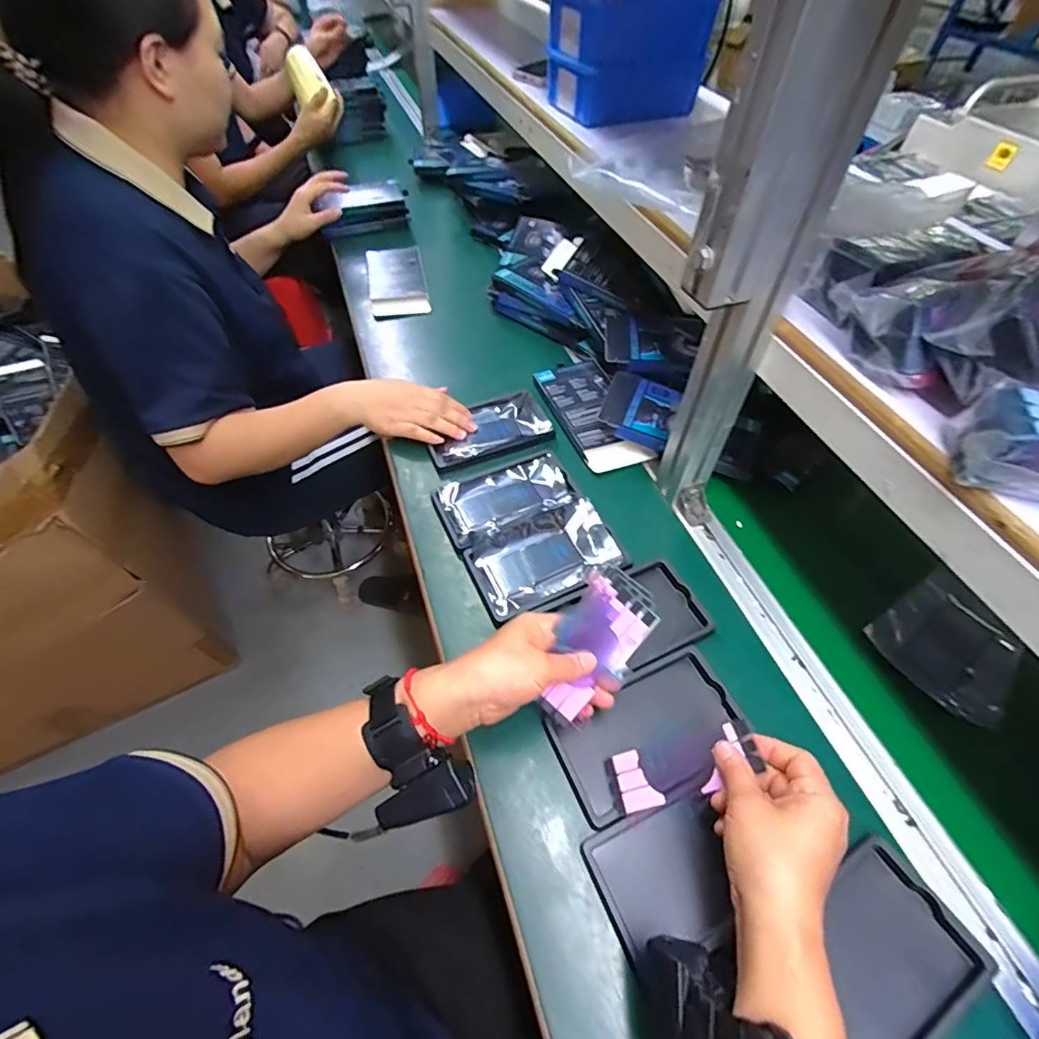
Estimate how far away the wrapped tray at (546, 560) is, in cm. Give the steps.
Endpoints: (478, 591), (607, 526)
True size: about 15.4 cm
Apparent size = sqrt((607 - 478)^2 + (591 - 526)^2) = 144 px
Focal length: about 500 px
Depth = focal length * true size / apparent size = 500 * 15.4 / 144 = 53.5 cm
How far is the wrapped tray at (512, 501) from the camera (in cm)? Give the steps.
Endpoints: (442, 523), (562, 468)
True size: about 15.8 cm
Apparent size = sqrt((562 - 442)^2 + (523 - 468)^2) = 132 px
Depth = focal length * true size / apparent size = 500 * 15.8 / 132 = 59.8 cm
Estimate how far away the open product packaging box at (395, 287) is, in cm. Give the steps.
Endpoints: (393, 248), (400, 318)
True size: about 12.0 cm
Apparent size = sqrt((400 - 393)^2 + (318 - 248)^2) = 70 px
Depth = focal length * true size / apparent size = 500 * 12.0 / 70 = 85.7 cm
